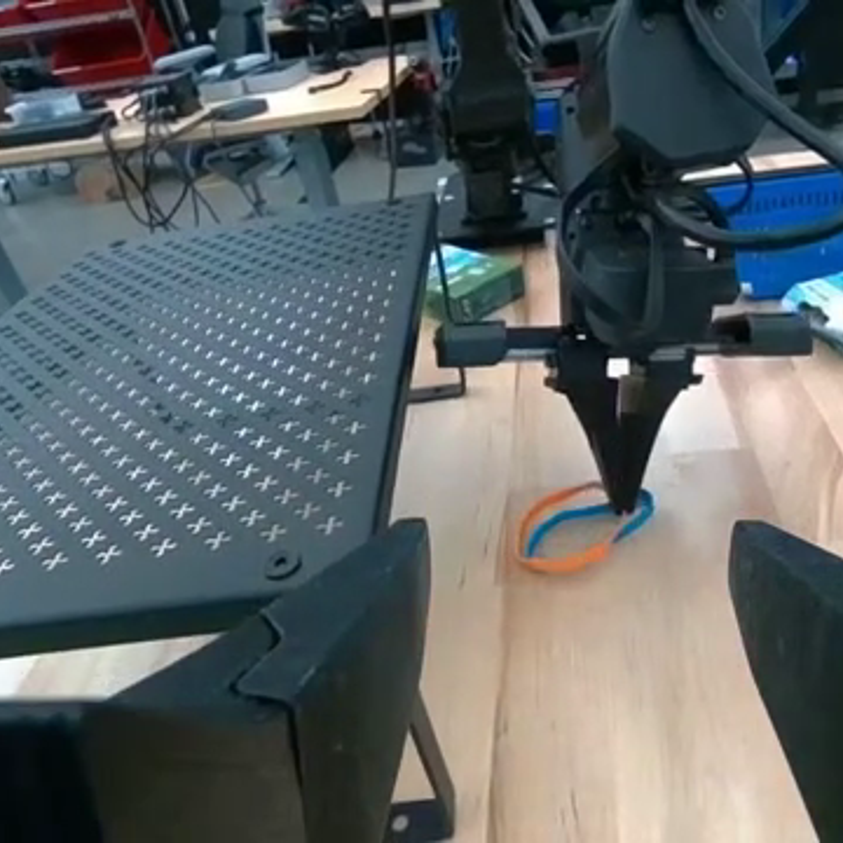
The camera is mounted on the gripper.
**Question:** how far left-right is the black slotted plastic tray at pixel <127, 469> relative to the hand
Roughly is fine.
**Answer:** left by 5 inches

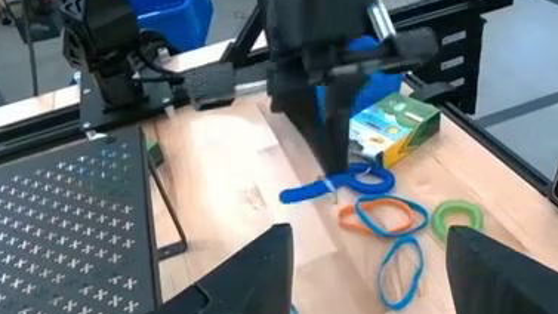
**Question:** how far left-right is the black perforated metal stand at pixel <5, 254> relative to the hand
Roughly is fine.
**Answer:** left by 8 inches

